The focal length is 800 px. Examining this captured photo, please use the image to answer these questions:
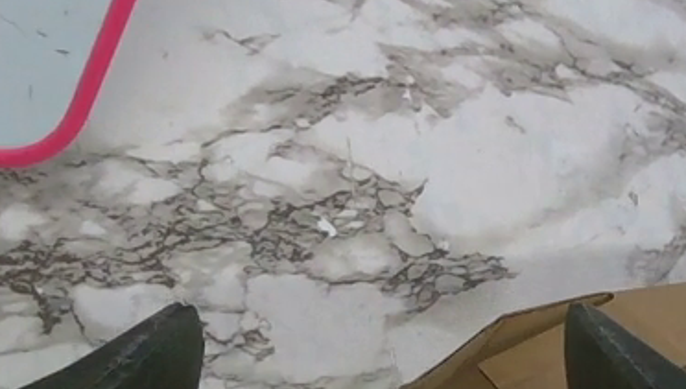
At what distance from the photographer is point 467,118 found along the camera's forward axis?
1.254 feet

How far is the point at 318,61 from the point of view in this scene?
35.6cm

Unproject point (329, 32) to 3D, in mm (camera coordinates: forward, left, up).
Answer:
(368, 5, 73)

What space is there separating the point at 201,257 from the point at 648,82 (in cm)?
30.4

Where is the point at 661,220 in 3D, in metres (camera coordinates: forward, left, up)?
(0.415, -0.171, -0.014)

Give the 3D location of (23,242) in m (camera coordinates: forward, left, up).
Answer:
(0.268, 0.102, -0.016)

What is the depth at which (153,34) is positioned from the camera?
32.5 cm

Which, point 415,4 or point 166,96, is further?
point 415,4

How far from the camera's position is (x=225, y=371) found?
0.910 ft

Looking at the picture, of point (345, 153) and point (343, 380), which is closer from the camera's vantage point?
point (343, 380)

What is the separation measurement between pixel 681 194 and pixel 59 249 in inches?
12.82

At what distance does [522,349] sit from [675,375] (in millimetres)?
80

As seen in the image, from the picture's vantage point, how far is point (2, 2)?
0.230 meters

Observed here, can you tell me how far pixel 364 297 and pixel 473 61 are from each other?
5.92 inches

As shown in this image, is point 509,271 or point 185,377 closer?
point 185,377

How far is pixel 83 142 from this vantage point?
0.959 ft

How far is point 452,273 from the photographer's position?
33.8 centimetres

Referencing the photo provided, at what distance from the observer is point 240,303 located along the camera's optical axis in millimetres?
291

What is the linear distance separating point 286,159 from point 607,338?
0.219 meters

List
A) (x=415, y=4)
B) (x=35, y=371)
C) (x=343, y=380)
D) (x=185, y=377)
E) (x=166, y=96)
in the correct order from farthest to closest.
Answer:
(x=415, y=4) → (x=166, y=96) → (x=343, y=380) → (x=35, y=371) → (x=185, y=377)

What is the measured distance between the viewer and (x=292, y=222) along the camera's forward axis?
315mm

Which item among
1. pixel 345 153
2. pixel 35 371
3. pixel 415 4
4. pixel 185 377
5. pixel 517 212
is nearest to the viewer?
pixel 185 377

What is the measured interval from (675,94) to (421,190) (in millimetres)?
218
